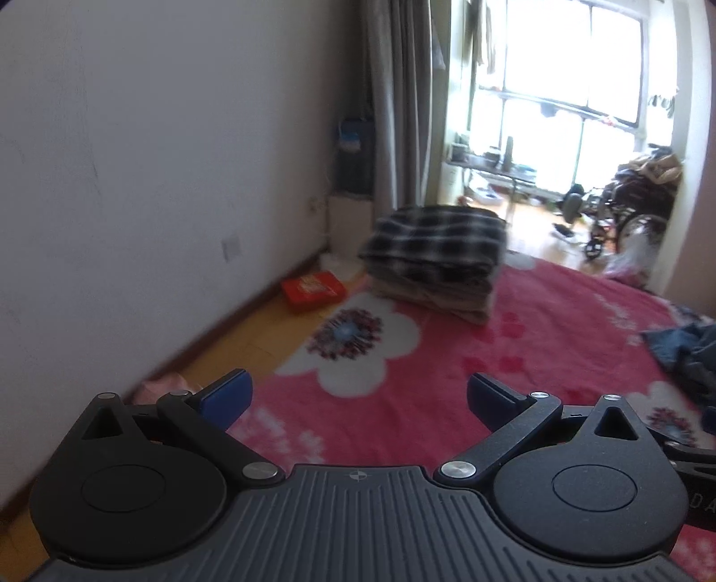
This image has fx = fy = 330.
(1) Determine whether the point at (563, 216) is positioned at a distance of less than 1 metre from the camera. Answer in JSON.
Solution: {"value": false}
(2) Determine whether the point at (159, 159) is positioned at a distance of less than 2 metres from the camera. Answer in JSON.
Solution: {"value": true}
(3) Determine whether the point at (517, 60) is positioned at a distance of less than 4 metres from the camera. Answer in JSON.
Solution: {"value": true}
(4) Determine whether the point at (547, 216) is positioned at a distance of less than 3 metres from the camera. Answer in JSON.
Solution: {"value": true}
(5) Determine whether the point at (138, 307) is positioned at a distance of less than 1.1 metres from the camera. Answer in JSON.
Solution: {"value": true}
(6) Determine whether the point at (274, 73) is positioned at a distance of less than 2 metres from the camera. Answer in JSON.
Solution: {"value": true}
